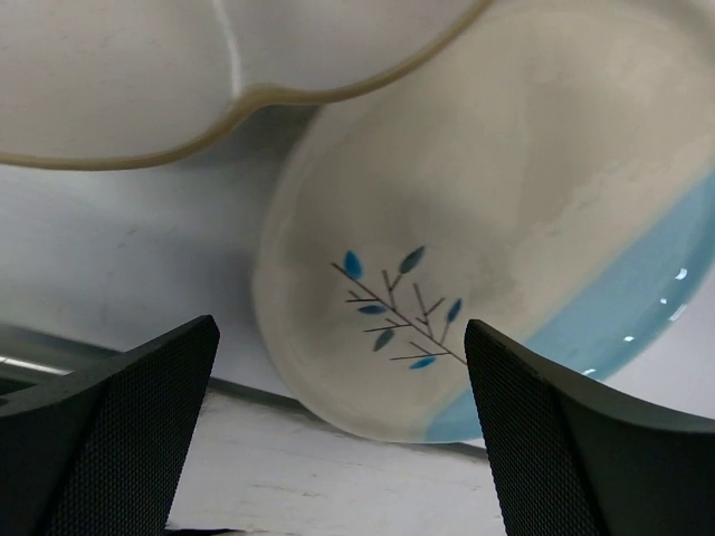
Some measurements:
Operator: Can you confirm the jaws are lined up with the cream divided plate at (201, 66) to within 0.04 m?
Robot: No
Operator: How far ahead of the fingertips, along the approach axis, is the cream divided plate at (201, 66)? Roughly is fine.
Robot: 0.01 m
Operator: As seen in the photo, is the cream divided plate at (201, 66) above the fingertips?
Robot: Yes
